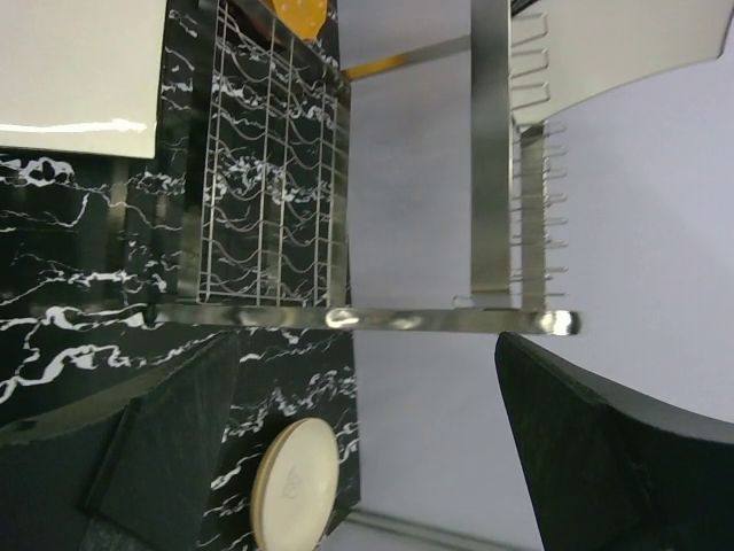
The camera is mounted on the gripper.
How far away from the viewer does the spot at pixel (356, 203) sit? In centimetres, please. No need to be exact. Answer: approx. 85 cm
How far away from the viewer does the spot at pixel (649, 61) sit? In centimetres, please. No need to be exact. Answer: approx. 46 cm
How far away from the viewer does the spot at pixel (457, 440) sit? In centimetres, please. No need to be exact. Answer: approx. 78 cm
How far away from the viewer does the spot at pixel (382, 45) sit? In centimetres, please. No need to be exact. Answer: approx. 80 cm
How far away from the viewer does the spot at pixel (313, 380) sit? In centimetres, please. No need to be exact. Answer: approx. 74 cm
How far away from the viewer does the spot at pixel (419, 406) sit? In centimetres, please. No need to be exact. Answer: approx. 81 cm
